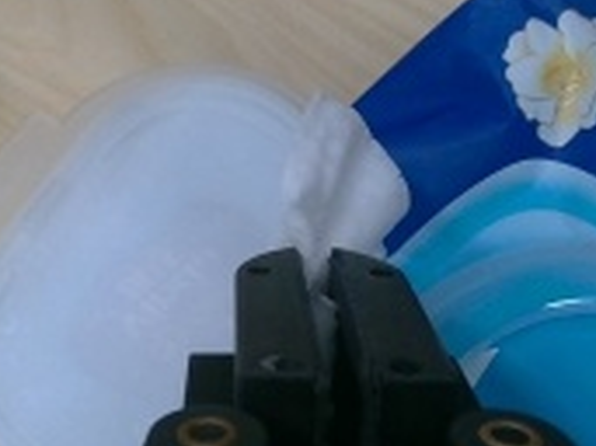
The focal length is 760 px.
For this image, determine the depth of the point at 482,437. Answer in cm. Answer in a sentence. The depth of the point at 482,437 is 7.0 cm.
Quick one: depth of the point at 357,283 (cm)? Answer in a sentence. The depth of the point at 357,283 is 9.5 cm.
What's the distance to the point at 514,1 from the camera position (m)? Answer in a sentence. The depth of the point at 514,1 is 0.143 m.
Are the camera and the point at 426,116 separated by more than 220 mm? Nope.
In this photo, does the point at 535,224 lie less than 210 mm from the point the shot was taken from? Yep.
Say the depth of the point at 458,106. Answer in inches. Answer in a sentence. The distance from the camera to the point at 458,106 is 5.7 in.
